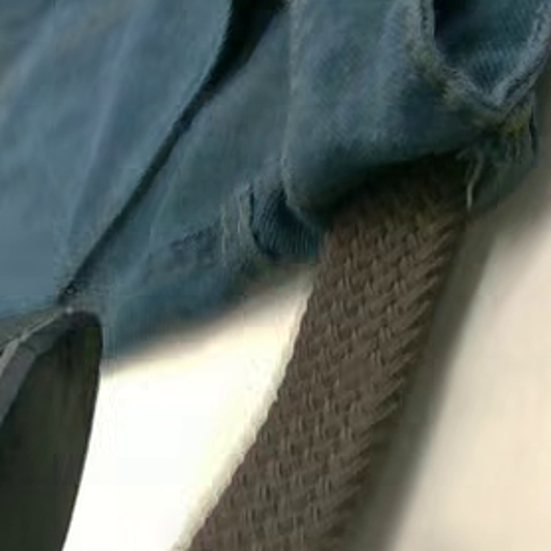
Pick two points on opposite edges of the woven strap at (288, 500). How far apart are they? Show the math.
Real size ≈ 2.3 cm
Edges: (235, 474), (346, 530)
Size in the image = √((346 − 235)² + (530 − 474)²) = 124 px
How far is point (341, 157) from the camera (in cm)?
14.5
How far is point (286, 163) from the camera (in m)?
0.156
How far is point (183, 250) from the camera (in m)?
0.202
